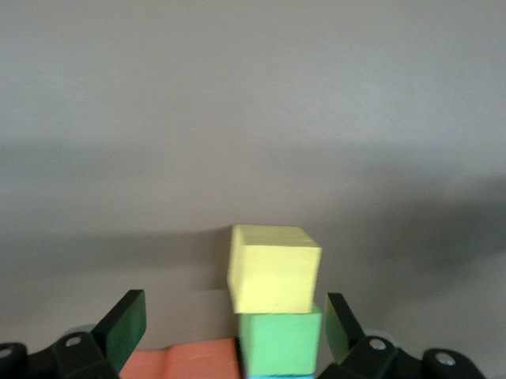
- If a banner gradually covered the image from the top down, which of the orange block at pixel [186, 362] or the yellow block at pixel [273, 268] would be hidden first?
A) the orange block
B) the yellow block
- B
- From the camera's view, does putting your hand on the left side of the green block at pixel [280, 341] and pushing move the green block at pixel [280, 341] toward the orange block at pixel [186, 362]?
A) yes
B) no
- B
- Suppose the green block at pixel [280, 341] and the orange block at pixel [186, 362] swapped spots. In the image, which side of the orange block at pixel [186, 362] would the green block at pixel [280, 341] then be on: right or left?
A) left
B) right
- A
